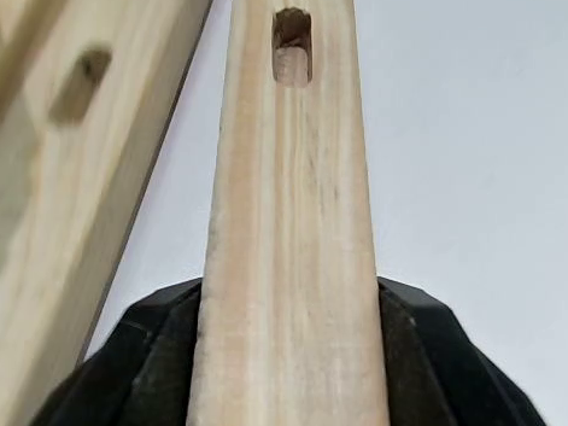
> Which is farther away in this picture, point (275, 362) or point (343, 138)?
Point (343, 138).
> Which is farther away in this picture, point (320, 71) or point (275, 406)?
Point (320, 71).
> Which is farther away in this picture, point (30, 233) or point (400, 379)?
Point (30, 233).
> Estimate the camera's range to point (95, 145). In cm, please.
~11.2 centimetres.
